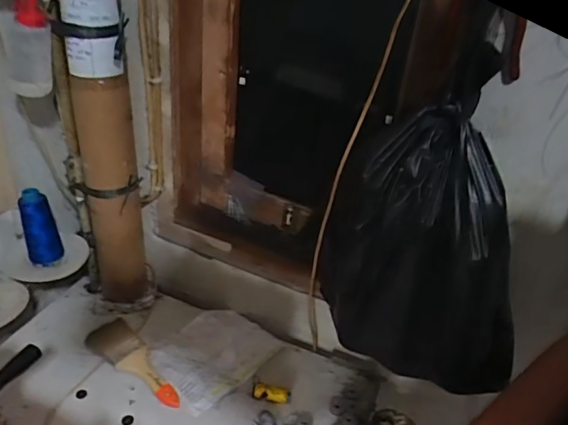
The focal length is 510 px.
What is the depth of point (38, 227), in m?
0.763
